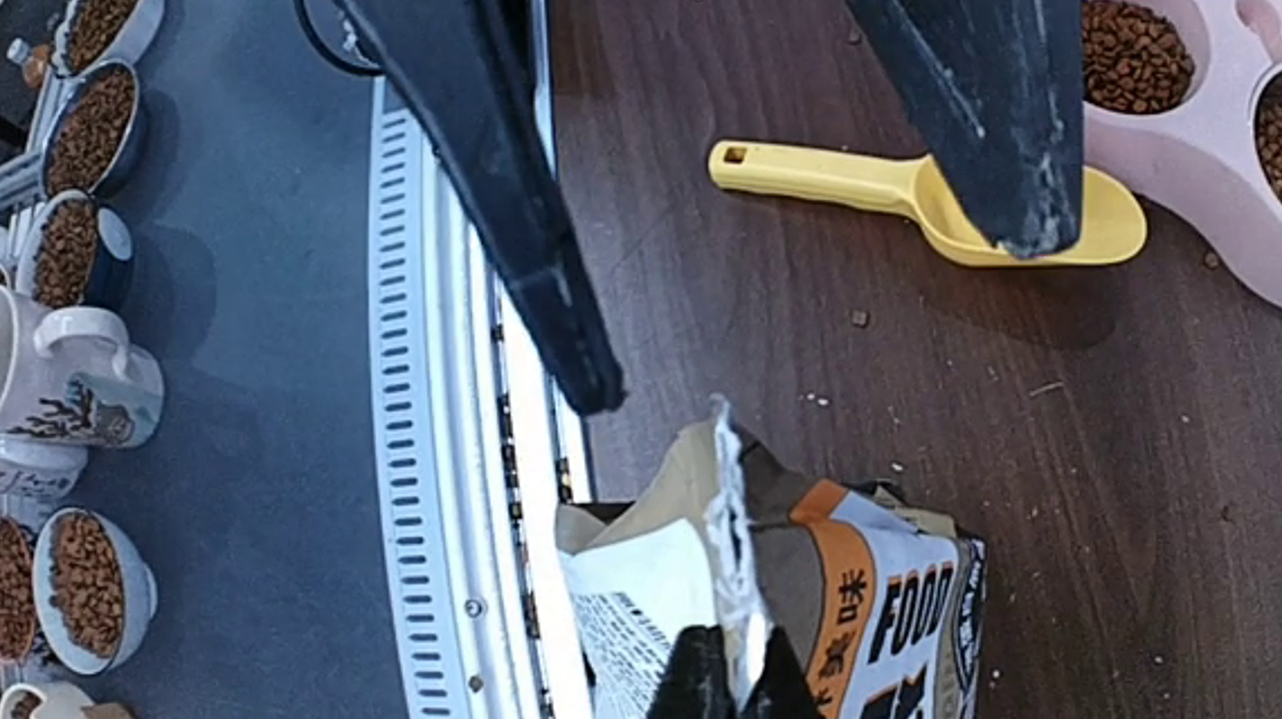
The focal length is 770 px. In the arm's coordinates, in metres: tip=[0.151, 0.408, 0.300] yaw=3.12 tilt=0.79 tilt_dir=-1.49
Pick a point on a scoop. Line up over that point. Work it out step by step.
Scoop: at (903, 187)
Spot straight below the gripper: (793, 565)
Error right in the picture: about 0.062 m
Error up in the picture: about 0.178 m
Picture right, in the arm's axes = (cos(yaw), sin(yaw)) = (cos(3.12), sin(3.12)) = (-1.000, 0.022)
Picture up, in the arm's axes = (-sin(yaw), cos(yaw)) = (-0.022, -1.000)
Move = error right * picture right + error up * picture up = 0.062 * (-1.000, 0.022) + 0.178 * (-0.022, -1.000) = (-0.066, -0.177) m
Goal = tip + move = (0.151, 0.408) + (-0.066, -0.177) = (0.085, 0.231) m
Length of the move = sqrt((-0.066)^2 + (-0.177)^2) = 0.189 m
Lined up before the move (within 0.02 m)? 0.189 >= 0.02, so no
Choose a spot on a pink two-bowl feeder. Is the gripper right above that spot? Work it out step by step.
Pink two-bowl feeder: at (1188, 158)
Spot straight below the gripper: (793, 565)
Error right in the picture: about 0.223 m
Error up in the picture: about 0.188 m
Picture right, in the arm's axes = (cos(yaw), sin(yaw)) = (cos(3.12), sin(3.12)) = (-1.000, 0.022)
Picture up, in the arm's axes = (-sin(yaw), cos(yaw)) = (-0.022, -1.000)
Move = error right * picture right + error up * picture up = 0.223 * (-1.000, 0.022) + 0.188 * (-0.022, -1.000) = (-0.227, -0.183) m
Goal = tip + move = (0.151, 0.408) + (-0.227, -0.183) = (-0.076, 0.225) m
Length of the move = sqrt((-0.227)^2 + (-0.183)^2) = 0.292 m
Lined up (within 0.02 m)? 0.292 >= 0.02, so no
